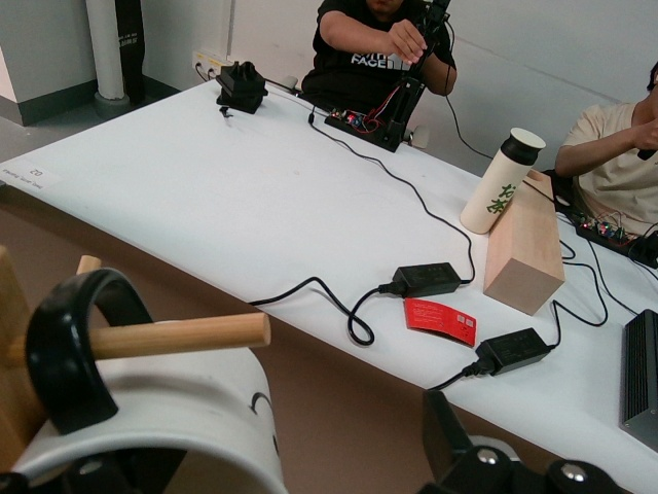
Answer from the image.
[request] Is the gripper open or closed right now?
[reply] It can't be clearly told.
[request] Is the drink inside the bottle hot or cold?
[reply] Can't tell from the photo.
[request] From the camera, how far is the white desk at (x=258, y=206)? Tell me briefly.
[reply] The z-distance from the camera to the white desk at (x=258, y=206) is 689 mm.
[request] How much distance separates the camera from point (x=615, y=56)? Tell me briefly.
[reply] The camera is separated from point (x=615, y=56) by 1455 mm.
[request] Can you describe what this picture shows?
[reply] A tilted view of a long white table holding black power adapters and cables, a red packet or card, a wooden block and a cream bottle with a black top, with two people at the far side by robotic equipment and a white mug-like object hanging on a wooden peg in the foreground.
